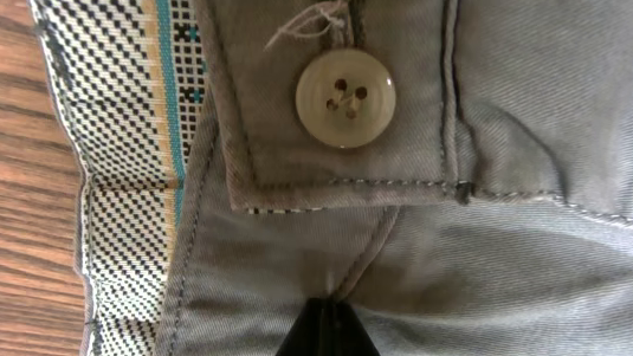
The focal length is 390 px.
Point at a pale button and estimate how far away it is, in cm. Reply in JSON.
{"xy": [346, 88], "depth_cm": 6.7}
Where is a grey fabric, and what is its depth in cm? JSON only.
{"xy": [524, 291], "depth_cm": 9.0}
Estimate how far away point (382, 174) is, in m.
0.07
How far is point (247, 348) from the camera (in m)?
0.10
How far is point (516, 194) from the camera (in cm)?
7.5
